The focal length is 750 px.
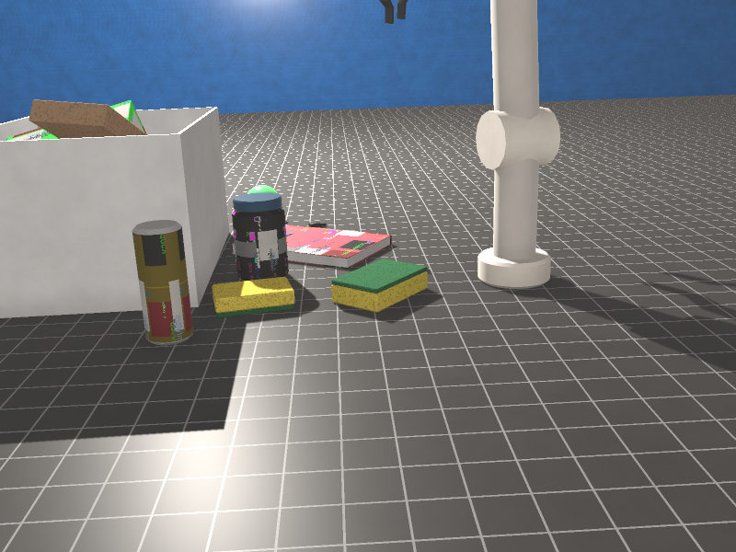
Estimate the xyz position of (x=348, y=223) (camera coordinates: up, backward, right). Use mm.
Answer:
(97, -1383, -36)

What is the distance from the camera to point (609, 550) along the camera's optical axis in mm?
485

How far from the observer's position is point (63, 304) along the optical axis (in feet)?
3.116

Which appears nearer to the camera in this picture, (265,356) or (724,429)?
(724,429)

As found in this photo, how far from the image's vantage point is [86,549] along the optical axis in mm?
503

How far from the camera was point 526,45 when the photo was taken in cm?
92.8

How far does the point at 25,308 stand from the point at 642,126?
7.437 ft

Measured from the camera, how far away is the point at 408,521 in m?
0.522

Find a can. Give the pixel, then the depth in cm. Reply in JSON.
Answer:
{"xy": [163, 281], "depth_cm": 81.9}

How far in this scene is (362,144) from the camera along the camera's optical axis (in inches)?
95.17

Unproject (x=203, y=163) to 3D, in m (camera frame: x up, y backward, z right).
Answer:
(0.162, -1.080, -0.236)

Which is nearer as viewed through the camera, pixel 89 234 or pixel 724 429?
pixel 724 429

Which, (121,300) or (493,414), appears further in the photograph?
(121,300)

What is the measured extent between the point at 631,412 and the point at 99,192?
65.1cm

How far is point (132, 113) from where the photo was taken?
1.080 metres

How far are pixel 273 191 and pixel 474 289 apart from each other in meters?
0.546

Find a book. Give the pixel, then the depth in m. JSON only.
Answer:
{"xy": [331, 246], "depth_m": 1.168}

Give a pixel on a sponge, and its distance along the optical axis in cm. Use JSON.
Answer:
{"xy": [252, 297], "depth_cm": 92.5}

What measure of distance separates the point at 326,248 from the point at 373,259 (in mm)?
74

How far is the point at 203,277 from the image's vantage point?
1022mm
